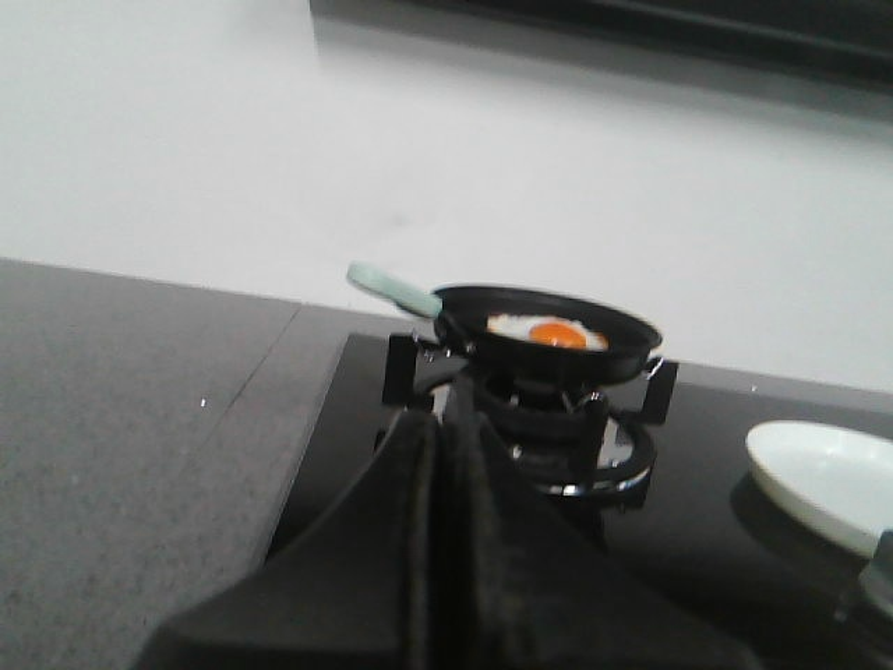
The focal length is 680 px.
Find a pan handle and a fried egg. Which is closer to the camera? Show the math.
Pan handle: pixel (394, 291), depth ≈ 38.6 cm
Fried egg: pixel (546, 331), depth ≈ 47.8 cm
Compare the depths: 38.6 < 47.8
Closer to the camera: pan handle
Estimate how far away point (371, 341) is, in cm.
65.6
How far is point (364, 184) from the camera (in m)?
0.717
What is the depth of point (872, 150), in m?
0.730
